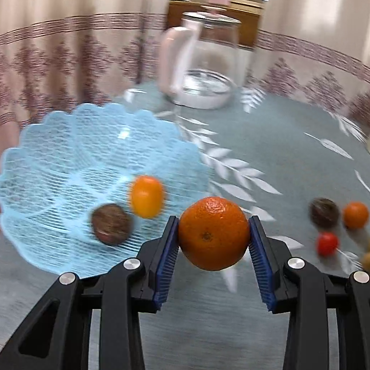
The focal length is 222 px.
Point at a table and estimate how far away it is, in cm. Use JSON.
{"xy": [286, 154], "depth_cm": 35.8}
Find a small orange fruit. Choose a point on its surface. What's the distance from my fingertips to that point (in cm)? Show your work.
Where the fingertips would meet: pixel (211, 225), depth ≈ 13.1 cm
Small orange fruit: pixel (146, 196), depth ≈ 19.9 cm
Ahead = object depth - fingertip depth = 19.9 - 13.1 = 6.8 cm
Right of the fingertips ≈ -6.1 cm
Down from the fingertips ≈ -0.7 cm
Total distance = √(ahead² + right² + down²) = √(6.8² + (-6.1)² + (-0.7)²) = 9.2 cm
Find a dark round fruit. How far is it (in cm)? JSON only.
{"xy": [111, 224], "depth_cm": 18.0}
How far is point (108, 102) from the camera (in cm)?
62.4
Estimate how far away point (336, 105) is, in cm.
58.9
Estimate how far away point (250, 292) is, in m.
0.178
